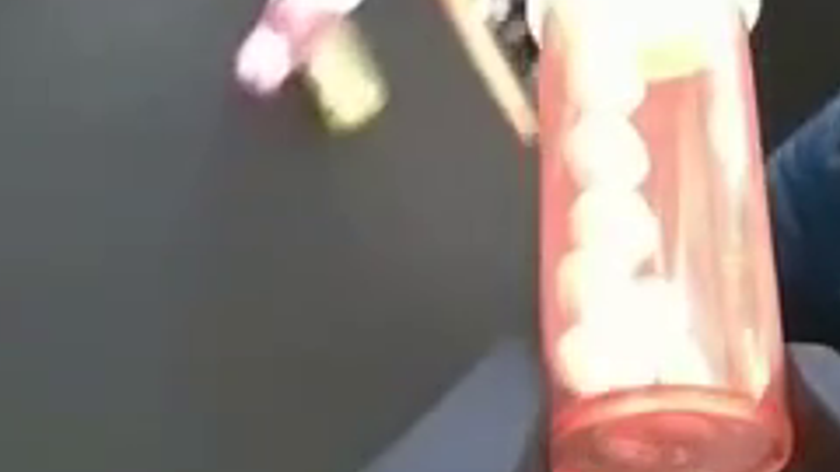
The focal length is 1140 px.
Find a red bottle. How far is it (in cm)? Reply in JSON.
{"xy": [649, 204], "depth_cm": 11.0}
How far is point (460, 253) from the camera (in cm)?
48.4
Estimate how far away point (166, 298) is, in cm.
37.2
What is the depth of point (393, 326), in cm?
43.4
